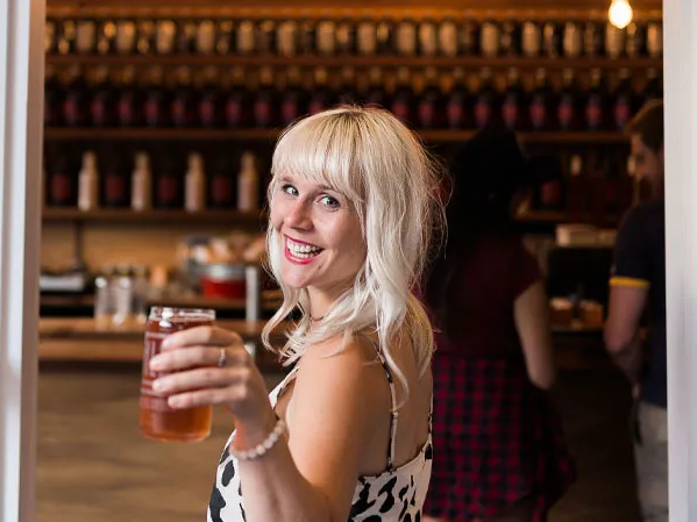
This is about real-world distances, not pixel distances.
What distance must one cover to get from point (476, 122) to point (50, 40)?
2.37 m

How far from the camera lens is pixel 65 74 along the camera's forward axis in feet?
17.9

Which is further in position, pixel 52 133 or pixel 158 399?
pixel 52 133

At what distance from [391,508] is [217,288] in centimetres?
288

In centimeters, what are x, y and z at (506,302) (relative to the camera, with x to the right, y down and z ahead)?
(39, 10, 237)

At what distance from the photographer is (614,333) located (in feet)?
8.29

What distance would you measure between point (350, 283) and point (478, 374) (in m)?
1.12

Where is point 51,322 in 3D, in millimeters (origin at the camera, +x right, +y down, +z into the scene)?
(-1226, 255, 3951)

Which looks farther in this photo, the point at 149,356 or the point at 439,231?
the point at 439,231

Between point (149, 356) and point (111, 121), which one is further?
point (111, 121)

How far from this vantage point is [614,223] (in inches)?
192

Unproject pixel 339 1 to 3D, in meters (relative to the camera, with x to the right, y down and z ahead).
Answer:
(-0.05, -1.43, 5.27)

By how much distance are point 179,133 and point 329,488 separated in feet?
13.9

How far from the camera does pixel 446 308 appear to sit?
94.1 inches

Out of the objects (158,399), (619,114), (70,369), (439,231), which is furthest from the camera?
(619,114)

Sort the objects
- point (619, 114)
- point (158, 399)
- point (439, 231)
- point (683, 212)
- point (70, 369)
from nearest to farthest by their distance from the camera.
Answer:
point (158, 399) < point (683, 212) < point (439, 231) < point (70, 369) < point (619, 114)

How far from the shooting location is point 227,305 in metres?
4.02

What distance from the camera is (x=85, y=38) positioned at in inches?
206

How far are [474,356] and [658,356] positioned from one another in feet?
1.59

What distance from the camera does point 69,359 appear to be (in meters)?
3.26

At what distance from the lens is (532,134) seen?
4987 mm

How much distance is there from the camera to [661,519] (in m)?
2.57

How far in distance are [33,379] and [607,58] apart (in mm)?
4044
